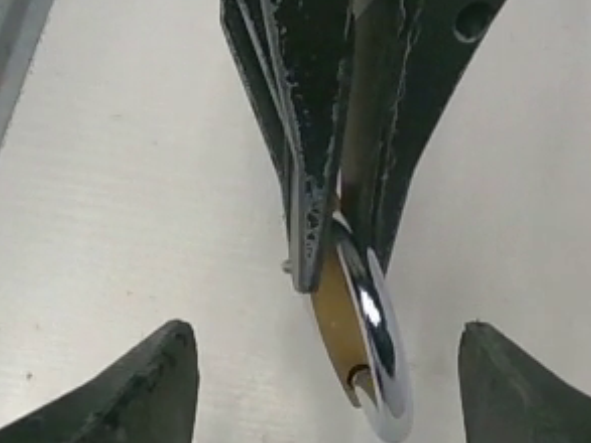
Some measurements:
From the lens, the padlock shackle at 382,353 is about 16.9 centimeters away.
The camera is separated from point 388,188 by 17.5 centimeters.
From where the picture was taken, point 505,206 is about 34.5 centimeters away.
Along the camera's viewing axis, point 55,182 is 34.0 centimeters out.
